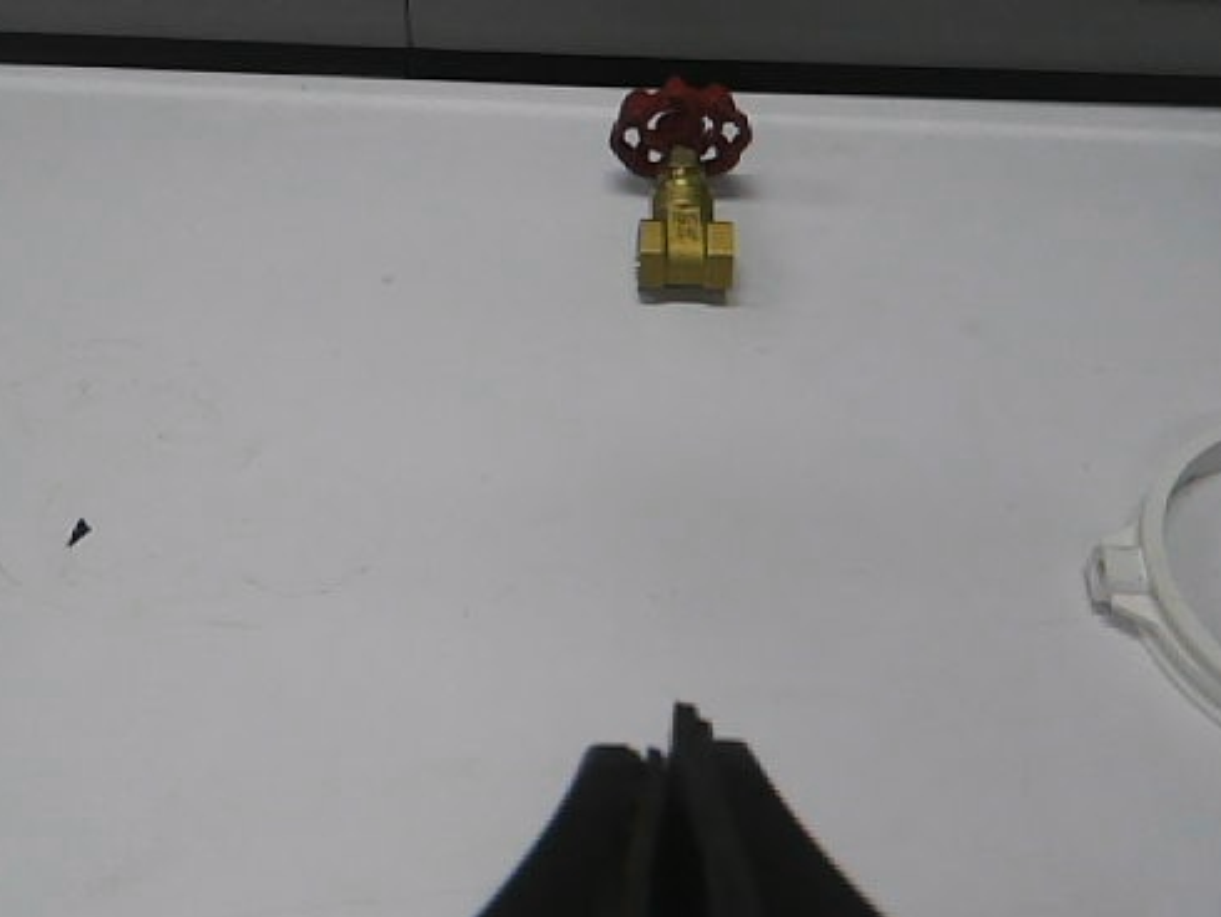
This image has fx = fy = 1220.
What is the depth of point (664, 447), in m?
0.41
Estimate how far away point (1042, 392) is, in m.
0.43
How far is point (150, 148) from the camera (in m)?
0.48
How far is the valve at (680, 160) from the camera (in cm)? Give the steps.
Actual span: about 7.4 cm
Edges: (676, 286), (683, 82)
Span in the image = sqrt((683 - 676)^2 + (286 - 82)^2) = 204 px
Distance = focal length * actual span / span in the image = 1220 * 7.4 / 204 = 44.3 cm
